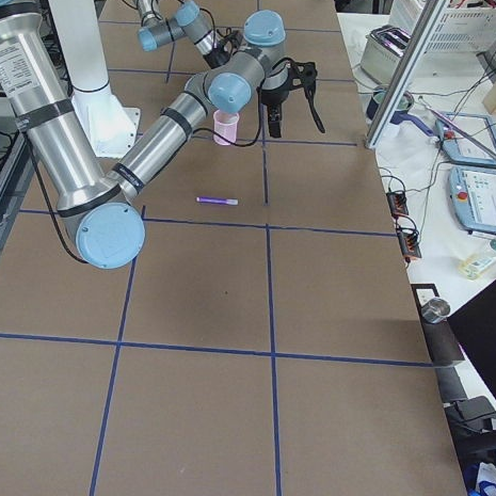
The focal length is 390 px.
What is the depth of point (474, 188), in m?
1.44
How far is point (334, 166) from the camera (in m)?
1.39
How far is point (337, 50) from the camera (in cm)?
182.3
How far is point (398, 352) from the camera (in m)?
1.01
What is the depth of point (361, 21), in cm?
216.8
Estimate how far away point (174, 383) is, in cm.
96.3
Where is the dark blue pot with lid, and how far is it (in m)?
(401, 114), 1.629 m
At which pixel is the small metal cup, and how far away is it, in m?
(435, 310), 1.089 m
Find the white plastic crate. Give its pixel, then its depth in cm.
(475, 16), 184.5 cm
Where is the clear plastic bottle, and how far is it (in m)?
(470, 268), 1.223 m
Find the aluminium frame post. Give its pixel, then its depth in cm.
(412, 63), 115.5 cm
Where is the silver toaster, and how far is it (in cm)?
(385, 46), 174.0 cm
